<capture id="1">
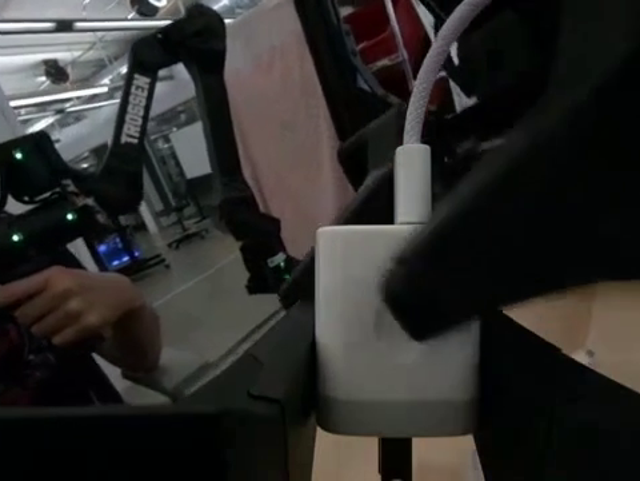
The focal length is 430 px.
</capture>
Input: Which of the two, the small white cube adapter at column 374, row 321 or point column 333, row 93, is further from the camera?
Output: point column 333, row 93
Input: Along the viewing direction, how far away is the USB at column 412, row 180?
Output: 9.2 cm
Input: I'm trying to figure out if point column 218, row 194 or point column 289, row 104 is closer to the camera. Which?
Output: point column 218, row 194
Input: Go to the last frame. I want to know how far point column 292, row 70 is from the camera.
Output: 217.0 cm
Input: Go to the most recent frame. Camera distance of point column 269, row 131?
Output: 240.0 cm
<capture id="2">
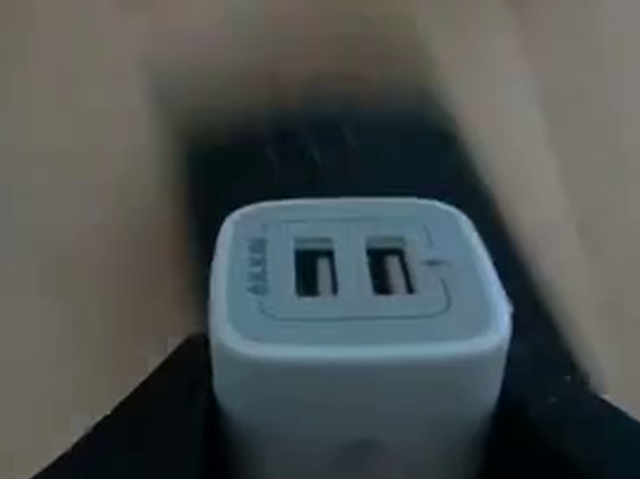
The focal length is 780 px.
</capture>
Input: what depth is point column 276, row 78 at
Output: 30.0 cm
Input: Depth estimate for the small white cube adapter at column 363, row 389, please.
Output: 7.9 cm
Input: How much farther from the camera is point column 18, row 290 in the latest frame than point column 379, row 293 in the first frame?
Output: 14.5 cm
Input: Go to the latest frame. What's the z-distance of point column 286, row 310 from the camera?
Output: 8.3 cm
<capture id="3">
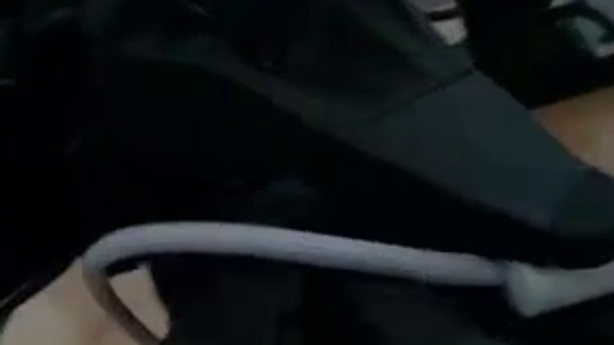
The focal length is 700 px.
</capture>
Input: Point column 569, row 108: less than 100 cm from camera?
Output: yes
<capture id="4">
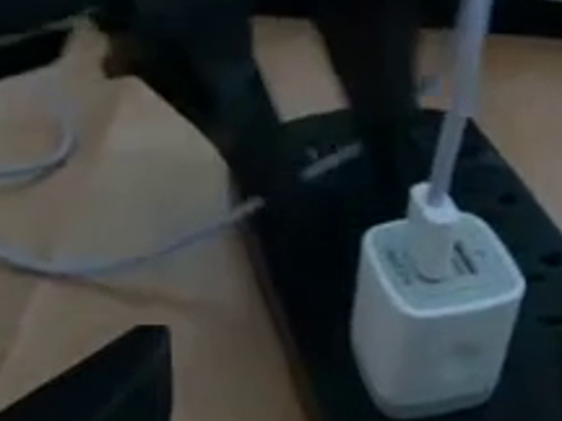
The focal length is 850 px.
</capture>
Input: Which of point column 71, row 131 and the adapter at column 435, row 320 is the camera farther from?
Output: point column 71, row 131
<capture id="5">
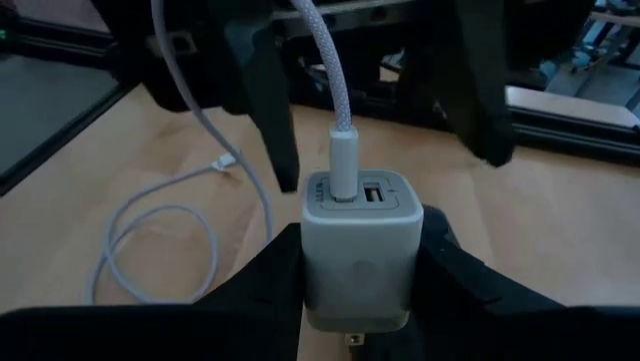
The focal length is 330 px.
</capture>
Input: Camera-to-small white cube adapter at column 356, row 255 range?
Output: 7.9 cm
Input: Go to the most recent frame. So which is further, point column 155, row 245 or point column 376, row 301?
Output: point column 155, row 245
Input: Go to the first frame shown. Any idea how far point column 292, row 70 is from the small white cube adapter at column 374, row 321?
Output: 226.5 cm
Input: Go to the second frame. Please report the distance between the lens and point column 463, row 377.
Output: 7.9 cm
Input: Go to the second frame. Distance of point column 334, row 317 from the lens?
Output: 8.2 cm
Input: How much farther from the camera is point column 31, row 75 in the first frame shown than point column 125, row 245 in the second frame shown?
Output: 391.2 cm
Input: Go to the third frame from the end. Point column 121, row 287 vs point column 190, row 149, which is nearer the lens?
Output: point column 190, row 149
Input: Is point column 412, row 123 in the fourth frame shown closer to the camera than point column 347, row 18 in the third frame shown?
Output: no
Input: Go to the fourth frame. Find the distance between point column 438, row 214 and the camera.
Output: 19.7 cm
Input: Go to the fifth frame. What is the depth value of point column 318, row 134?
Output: 38.8 cm
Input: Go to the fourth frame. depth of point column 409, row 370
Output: 19.9 cm
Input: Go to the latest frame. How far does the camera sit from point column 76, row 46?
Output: 43.1 cm
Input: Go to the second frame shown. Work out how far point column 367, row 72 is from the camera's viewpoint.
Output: 31.0 cm
